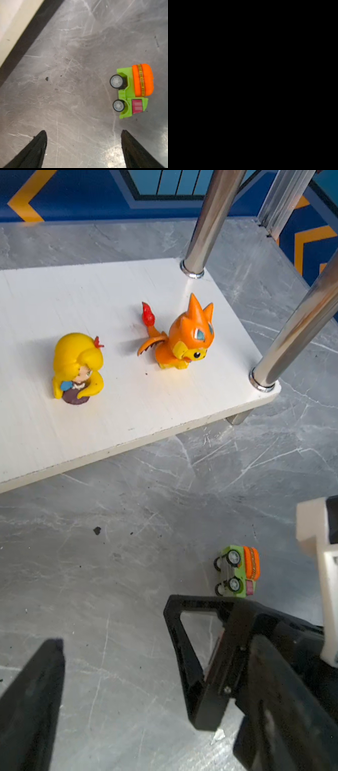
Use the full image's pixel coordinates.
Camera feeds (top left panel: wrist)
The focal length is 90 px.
1. Which side would I find the green-orange car near (132, 89) on relative to my fingers, left or right?
I'm going with right.
2. Should the gripper go up or down in the onboard camera view so it's aimed squarely at the green-orange car near (132, 89)?
Up.
